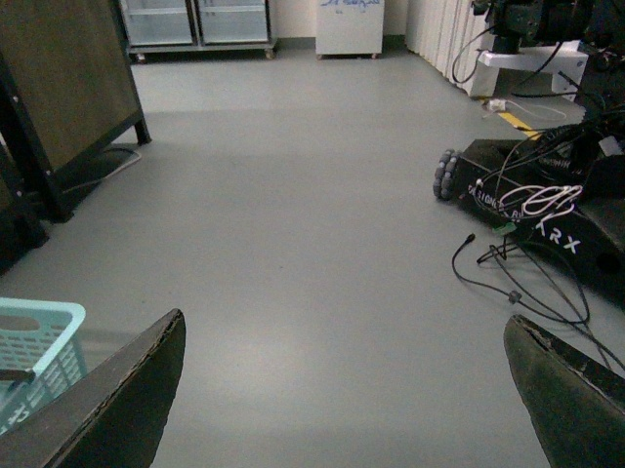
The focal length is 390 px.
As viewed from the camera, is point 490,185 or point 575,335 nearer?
point 575,335

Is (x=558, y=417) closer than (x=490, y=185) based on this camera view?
Yes

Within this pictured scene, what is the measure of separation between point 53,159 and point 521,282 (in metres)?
1.246

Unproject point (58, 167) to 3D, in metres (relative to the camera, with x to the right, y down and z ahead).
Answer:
(-0.718, -0.202, 1.086)

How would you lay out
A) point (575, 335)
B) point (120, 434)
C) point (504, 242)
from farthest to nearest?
point (504, 242)
point (575, 335)
point (120, 434)

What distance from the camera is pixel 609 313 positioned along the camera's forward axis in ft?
2.489

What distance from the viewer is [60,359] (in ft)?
1.667

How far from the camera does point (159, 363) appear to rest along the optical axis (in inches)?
3.30

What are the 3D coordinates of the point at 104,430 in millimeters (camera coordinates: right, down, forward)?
(-36, 34, 67)

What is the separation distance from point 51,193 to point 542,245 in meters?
1.254

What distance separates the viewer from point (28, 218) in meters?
0.986

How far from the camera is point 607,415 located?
0.069 meters

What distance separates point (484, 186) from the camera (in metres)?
0.977

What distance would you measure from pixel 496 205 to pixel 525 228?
9.3cm

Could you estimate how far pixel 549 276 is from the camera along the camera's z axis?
2.854 ft

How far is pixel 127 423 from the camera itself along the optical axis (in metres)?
0.074

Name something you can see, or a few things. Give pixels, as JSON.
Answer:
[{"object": "basket", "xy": [39, 336]}]

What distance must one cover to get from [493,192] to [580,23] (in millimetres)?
373
